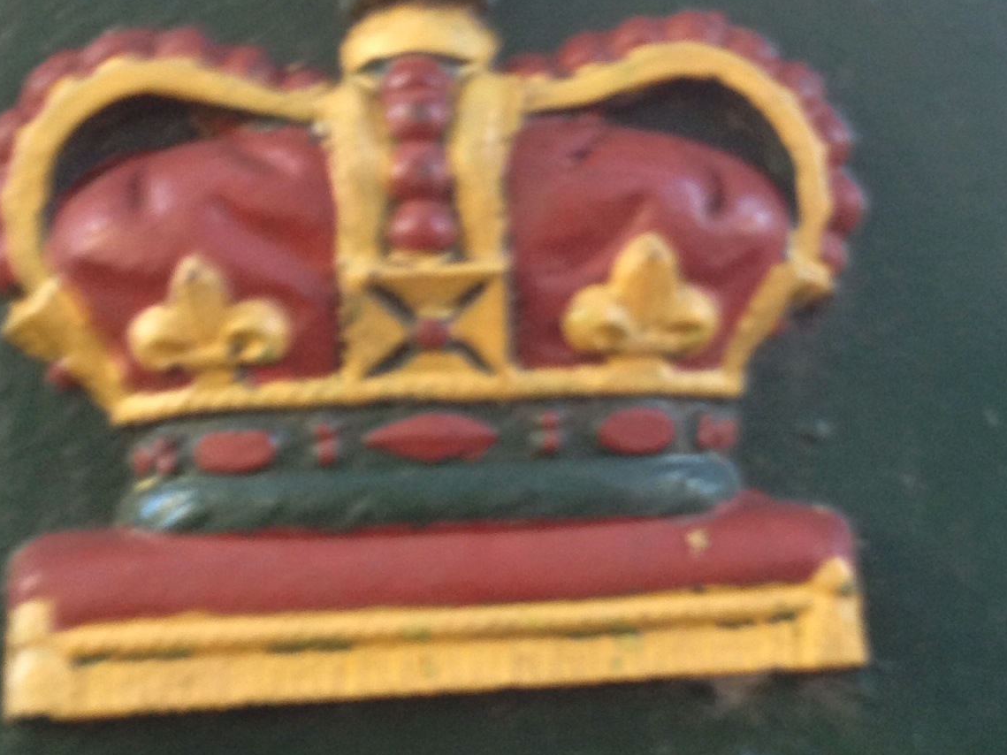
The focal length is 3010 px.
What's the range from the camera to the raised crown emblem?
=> It's roughly 79.0 centimetres from the lens.
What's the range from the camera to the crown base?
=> It's roughly 77.6 centimetres from the lens.
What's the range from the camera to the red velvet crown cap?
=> It's roughly 79.2 centimetres from the lens.
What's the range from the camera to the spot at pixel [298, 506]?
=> It's roughly 78.5 centimetres from the lens.
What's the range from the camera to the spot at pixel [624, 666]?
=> It's roughly 78.1 centimetres from the lens.
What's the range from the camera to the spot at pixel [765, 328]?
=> It's roughly 80.4 centimetres from the lens.
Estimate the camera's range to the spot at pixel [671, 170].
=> The camera is 79.6 centimetres from the spot at pixel [671, 170].
